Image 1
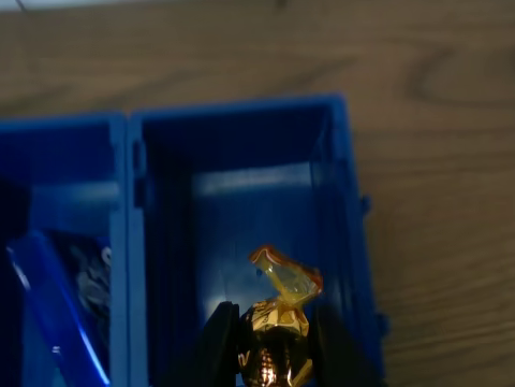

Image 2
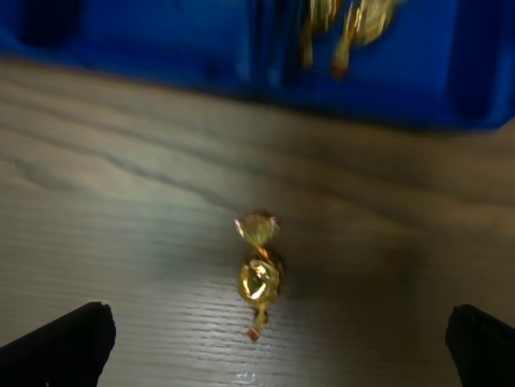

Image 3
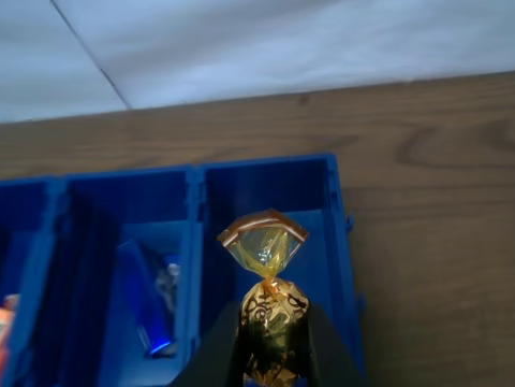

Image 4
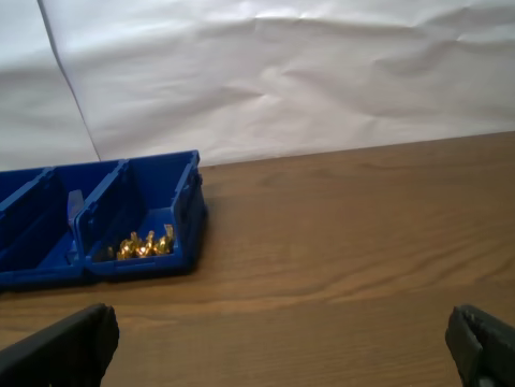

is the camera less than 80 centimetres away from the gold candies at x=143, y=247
yes

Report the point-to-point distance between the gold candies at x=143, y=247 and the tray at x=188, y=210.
Measured in 3D, the distance from the gold candies at x=143, y=247 to the tray at x=188, y=210 is 7 centimetres.

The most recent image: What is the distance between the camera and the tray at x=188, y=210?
The tray at x=188, y=210 has a depth from the camera of 39 centimetres.

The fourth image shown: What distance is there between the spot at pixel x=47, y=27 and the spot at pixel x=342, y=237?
The spot at pixel x=47, y=27 and the spot at pixel x=342, y=237 are 50 centimetres apart.

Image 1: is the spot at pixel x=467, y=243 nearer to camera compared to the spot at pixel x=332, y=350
no

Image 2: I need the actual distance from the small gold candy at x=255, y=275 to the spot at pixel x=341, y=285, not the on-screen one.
The small gold candy at x=255, y=275 and the spot at pixel x=341, y=285 sit about 5 centimetres from each other.

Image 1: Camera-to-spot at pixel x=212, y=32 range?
The distance from the camera to the spot at pixel x=212, y=32 is 27 centimetres.

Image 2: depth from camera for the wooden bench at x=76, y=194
The wooden bench at x=76, y=194 appears at a camera distance of 18 centimetres.

